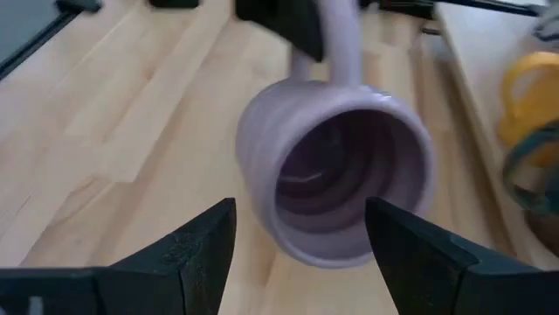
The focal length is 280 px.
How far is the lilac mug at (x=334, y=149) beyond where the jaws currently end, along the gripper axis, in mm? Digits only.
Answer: 51
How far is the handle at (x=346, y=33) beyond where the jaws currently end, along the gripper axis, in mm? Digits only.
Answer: 32
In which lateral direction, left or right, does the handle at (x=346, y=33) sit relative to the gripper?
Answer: right
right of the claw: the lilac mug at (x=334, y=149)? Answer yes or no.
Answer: Yes
